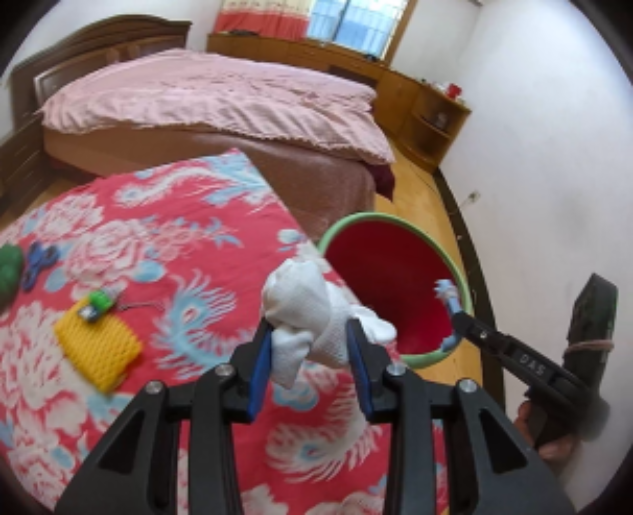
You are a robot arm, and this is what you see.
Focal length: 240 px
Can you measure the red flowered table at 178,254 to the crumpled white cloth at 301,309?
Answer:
7.0 inches
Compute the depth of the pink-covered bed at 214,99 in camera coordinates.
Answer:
25.7 inches
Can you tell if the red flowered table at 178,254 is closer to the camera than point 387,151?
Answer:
yes
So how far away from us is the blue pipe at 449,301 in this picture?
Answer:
8.1 inches
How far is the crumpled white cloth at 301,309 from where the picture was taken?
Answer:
4.2 inches
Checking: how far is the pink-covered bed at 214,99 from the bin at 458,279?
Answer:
34.7 inches
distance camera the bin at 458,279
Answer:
13.4 inches
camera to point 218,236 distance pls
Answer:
9.8 inches
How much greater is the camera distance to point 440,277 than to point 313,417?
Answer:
8.5 inches
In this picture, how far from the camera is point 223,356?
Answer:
6.9 inches
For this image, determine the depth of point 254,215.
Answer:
11.2 inches
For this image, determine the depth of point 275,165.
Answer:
26.0 inches
